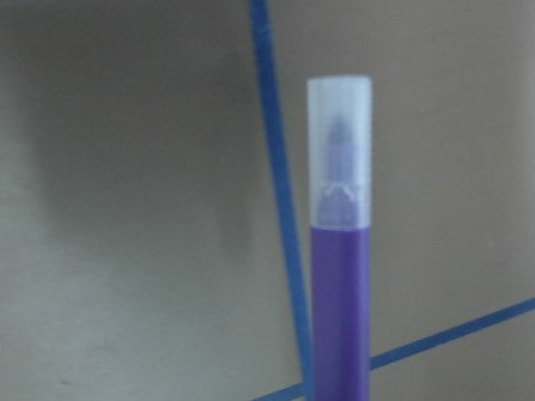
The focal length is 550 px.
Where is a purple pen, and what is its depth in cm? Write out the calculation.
Pixel: (338, 99)
Edge pixels: (312, 306), (369, 306)
Size in pixels = 369 - 312 = 57 px
Physical size ~ 1.5 cm
Depth = focal length * physical size / size in pixels = 550 * 1.5 / 57 = 14.5 cm
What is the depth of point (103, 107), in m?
0.248
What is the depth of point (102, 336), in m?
0.283
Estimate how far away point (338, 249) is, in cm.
14.7
